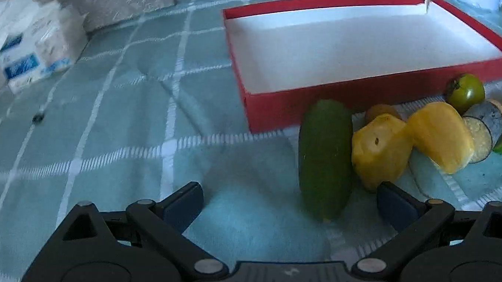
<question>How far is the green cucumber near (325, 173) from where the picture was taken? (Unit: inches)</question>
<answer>The camera is 5.4 in from the green cucumber near (325, 173).</answer>
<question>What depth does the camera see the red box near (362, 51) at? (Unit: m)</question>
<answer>The depth is 0.287 m.</answer>
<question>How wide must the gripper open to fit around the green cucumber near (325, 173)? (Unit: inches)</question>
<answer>1.1 in or so.</answer>
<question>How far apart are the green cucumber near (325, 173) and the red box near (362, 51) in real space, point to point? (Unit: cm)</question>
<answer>I get 18.9 cm.</answer>
